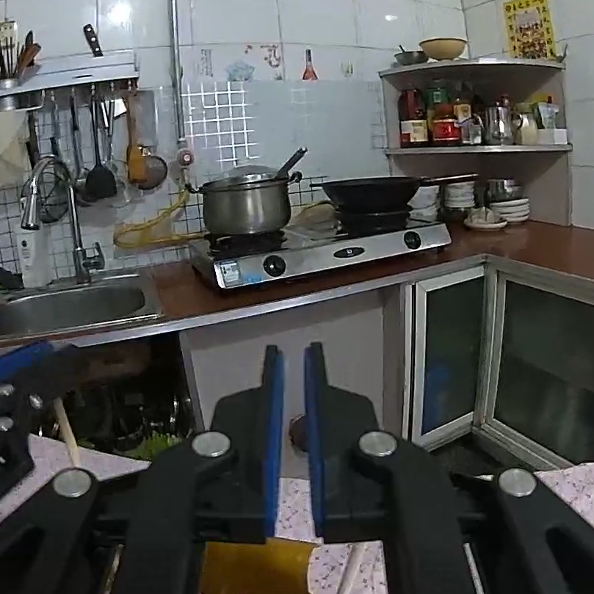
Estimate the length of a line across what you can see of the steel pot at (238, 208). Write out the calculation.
Real span ≈ 14.7 cm
Edges: (244, 179), (248, 234)
Span in pixels = √((248 − 244)² + (234 − 179)²) = 55 px
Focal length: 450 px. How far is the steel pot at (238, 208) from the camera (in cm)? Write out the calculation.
Distance = focal length × real span / span in pixels = 450 × 14.7 / 55 = 120.3 cm
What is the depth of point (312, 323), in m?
1.167
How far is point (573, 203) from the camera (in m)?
1.536
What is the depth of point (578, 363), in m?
1.048
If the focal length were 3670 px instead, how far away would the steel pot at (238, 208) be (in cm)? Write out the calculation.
Distance = focal length × real span / span in pixels = 3670 × 14.7 / 55 = 980.9 cm
